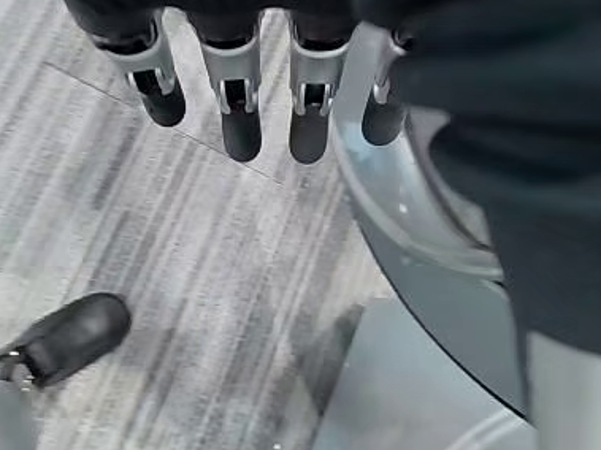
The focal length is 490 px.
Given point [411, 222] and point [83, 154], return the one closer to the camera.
Point [411, 222].
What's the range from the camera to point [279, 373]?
58.8 centimetres.
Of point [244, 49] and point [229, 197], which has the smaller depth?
Point [244, 49].
